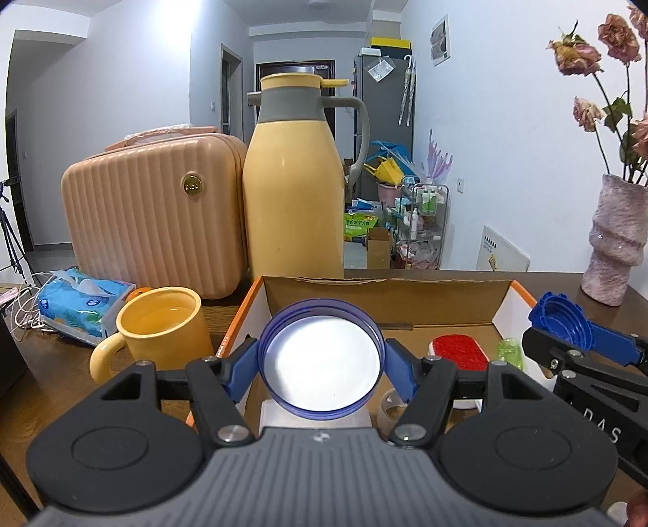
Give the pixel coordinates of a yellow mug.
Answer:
(162, 330)

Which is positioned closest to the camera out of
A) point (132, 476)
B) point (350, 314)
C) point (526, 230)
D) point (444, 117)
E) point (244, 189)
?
point (132, 476)

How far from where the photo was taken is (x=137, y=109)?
2.087m

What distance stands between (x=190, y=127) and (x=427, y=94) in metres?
2.356

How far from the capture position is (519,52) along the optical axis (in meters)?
0.808

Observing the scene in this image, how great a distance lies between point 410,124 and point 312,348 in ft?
9.657

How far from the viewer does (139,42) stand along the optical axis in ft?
5.885

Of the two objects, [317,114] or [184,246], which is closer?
[317,114]

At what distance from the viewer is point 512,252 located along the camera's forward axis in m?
1.088

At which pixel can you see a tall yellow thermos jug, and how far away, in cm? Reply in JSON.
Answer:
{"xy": [294, 191], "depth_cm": 35.5}

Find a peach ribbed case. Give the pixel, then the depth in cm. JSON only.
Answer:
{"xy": [150, 215], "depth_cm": 35.5}

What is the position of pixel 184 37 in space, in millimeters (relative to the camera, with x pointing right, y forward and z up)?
(-1191, 1826, 2006)

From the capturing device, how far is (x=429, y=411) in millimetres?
68

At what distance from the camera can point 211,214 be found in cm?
35.9

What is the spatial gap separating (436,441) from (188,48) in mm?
2907

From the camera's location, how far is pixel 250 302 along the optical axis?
305 millimetres

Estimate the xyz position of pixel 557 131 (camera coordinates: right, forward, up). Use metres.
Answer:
(0.812, 0.726, 0.481)

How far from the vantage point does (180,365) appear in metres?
0.262

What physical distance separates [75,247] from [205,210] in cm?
25.7

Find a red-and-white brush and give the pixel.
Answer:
(456, 353)

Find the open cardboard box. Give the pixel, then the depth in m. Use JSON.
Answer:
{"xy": [385, 294], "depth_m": 0.357}

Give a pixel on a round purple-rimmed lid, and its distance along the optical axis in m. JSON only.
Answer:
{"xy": [321, 359], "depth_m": 0.149}

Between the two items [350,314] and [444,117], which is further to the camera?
[444,117]
